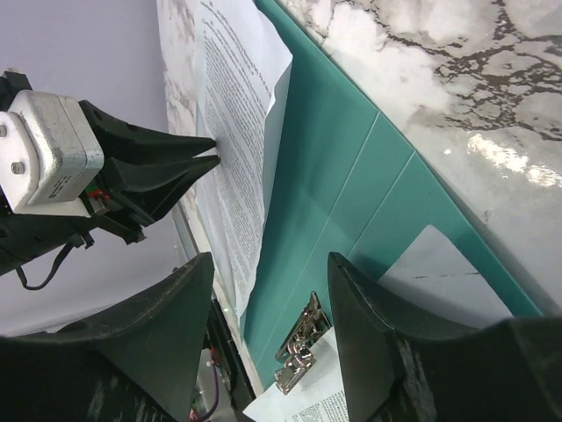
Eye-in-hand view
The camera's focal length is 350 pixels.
Prompt: The spot at (523,75) — depth?
A. 12.5 cm
B. 7.7 cm
Response: B.

Prompt: Give the depth of the spot at (116,351) relative to the camera.
A. 30.3 cm
B. 66.6 cm
C. 6.3 cm
D. 13.8 cm
Response: C.

Prompt: depth from camera for the spot at (9,269)
A. 12.6 cm
B. 23.4 cm
Response: B.

